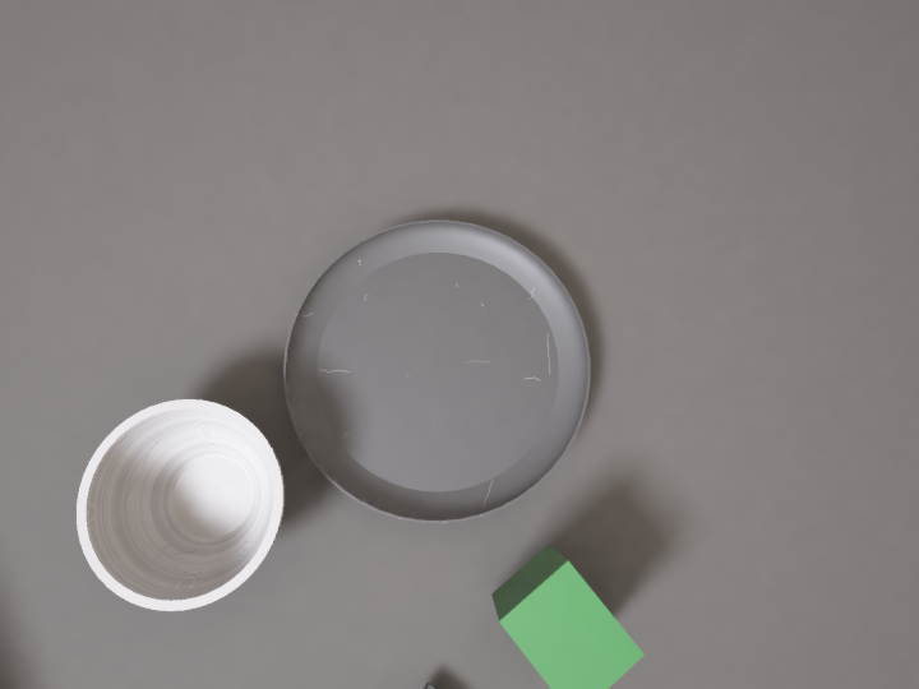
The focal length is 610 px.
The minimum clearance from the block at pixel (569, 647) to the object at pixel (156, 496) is 3.8in.
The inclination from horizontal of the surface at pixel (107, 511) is 66 deg.
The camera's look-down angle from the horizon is 79 deg.
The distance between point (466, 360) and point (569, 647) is 5.2in.
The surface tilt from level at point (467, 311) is 0 deg.
